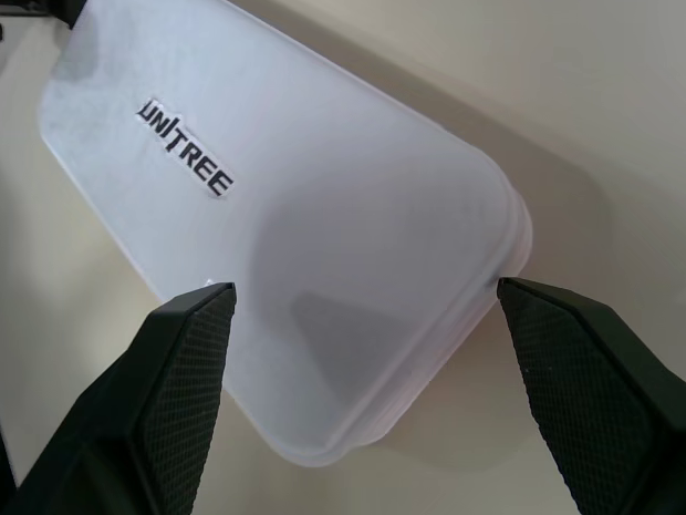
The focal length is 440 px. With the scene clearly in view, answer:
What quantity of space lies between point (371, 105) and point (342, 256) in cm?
4.3

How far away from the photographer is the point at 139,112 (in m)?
0.158

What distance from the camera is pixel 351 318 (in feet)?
0.318

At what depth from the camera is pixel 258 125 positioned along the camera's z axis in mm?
126

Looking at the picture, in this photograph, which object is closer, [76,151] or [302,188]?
[302,188]

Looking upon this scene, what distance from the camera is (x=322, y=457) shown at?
0.342 ft

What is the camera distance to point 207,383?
0.265 ft

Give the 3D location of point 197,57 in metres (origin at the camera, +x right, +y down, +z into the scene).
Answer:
(-0.049, -0.068, 0.146)

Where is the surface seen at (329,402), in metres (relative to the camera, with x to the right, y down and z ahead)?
(-0.003, 0.034, 0.102)

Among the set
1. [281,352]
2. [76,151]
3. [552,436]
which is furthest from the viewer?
[76,151]

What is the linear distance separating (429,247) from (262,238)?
4.7 cm

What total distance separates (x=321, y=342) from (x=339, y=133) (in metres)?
0.054

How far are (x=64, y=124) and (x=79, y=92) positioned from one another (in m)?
0.015

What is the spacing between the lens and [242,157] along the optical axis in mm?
127

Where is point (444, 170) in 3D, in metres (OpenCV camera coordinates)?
(0.022, -0.019, 0.097)

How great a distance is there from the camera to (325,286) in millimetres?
101

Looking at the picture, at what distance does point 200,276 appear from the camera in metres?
0.128

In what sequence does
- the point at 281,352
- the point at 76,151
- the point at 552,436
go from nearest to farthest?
1. the point at 552,436
2. the point at 281,352
3. the point at 76,151

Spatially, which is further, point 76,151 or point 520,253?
point 76,151

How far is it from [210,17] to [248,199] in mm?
73

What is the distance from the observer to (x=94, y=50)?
0.588ft
